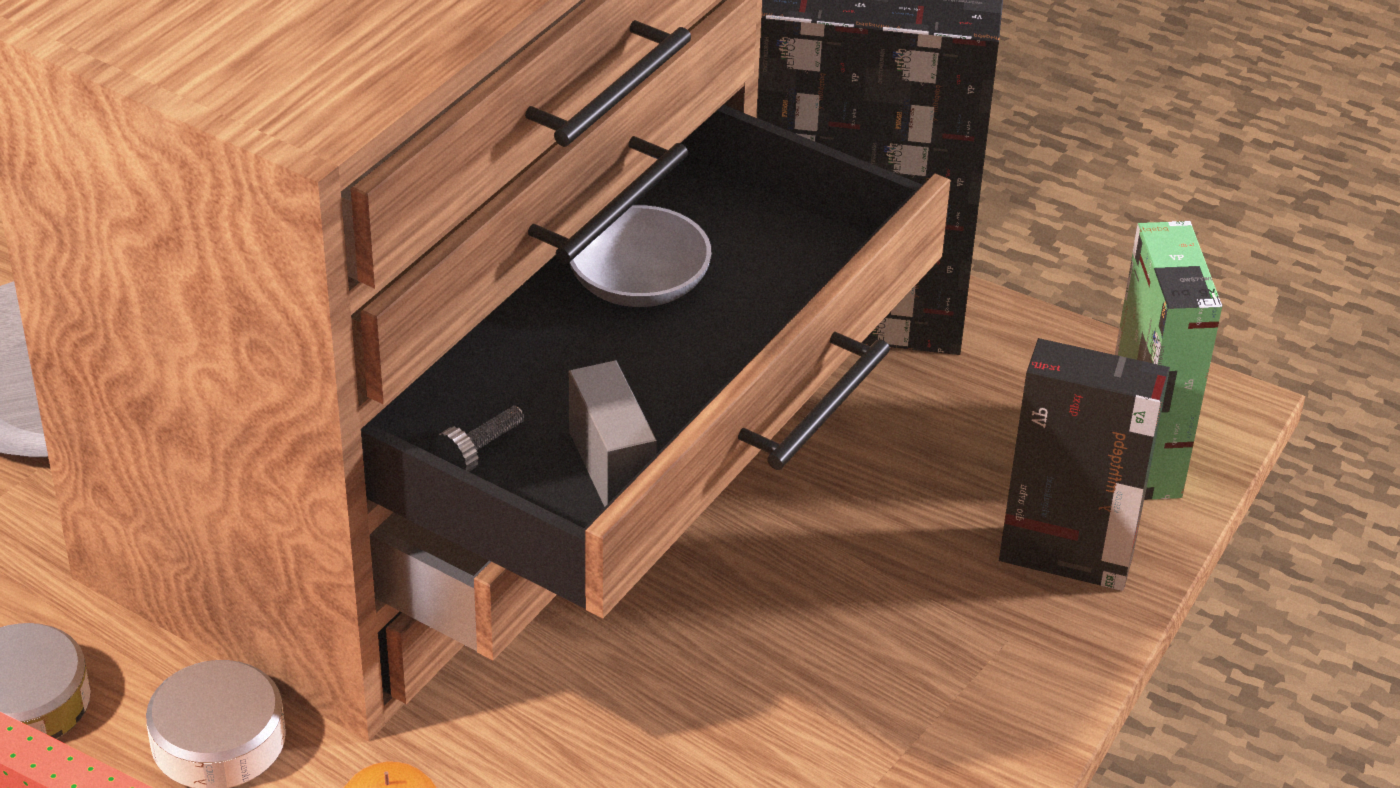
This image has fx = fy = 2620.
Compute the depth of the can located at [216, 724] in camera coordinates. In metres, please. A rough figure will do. 1.6 m, roughly.
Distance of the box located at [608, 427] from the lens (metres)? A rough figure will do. Maybe 1.5 m.
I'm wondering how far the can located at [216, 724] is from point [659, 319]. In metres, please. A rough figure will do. About 0.4 m.
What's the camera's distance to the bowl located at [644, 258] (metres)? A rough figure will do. Its depth is about 1.7 m.
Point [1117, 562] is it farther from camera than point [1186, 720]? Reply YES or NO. NO
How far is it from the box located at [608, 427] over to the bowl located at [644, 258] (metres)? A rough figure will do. They're about 0.2 m apart.
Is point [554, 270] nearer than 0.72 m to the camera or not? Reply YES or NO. NO
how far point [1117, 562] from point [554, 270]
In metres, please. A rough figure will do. Roughly 0.4 m in a straight line.
